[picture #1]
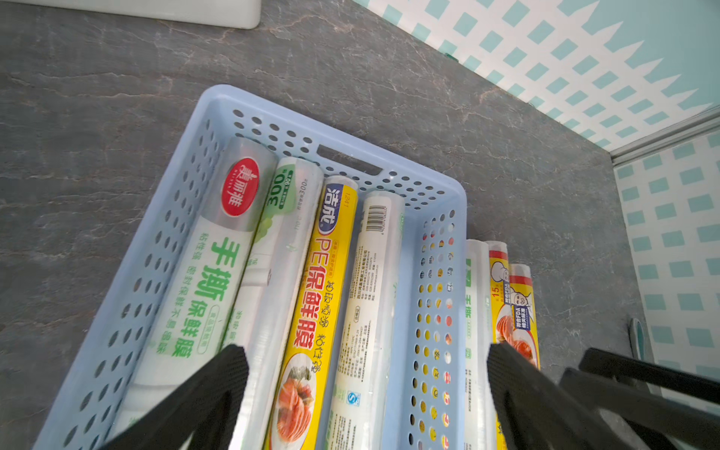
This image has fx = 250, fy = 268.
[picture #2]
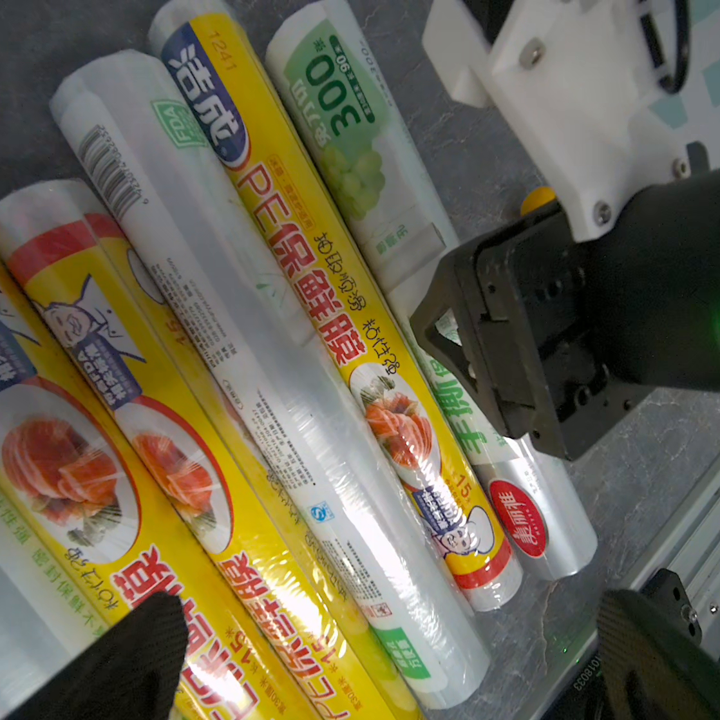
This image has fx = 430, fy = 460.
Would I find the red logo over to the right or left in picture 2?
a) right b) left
a)

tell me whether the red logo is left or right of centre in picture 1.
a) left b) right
a)

